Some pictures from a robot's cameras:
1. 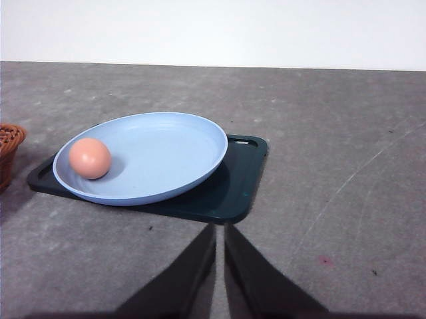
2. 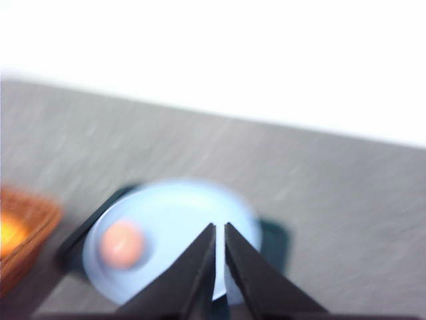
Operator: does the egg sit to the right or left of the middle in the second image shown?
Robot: Left
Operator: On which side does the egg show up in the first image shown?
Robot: Left
